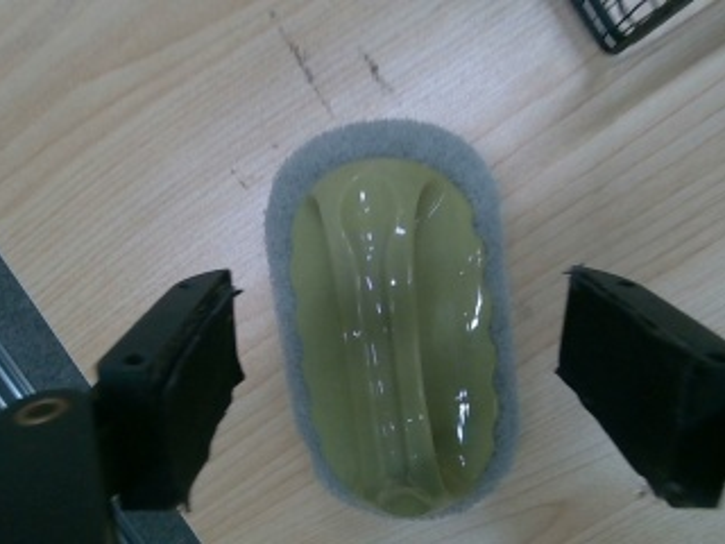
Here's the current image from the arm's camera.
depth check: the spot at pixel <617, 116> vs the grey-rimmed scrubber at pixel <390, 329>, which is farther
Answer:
The spot at pixel <617, 116> is more distant.
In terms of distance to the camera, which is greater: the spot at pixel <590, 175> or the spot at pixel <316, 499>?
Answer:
The spot at pixel <316, 499> is further away.
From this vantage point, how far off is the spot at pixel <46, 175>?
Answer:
Approximately 19.3 cm.
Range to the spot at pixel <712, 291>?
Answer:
About 17.3 cm from the camera.
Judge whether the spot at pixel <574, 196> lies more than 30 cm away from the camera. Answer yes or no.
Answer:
no
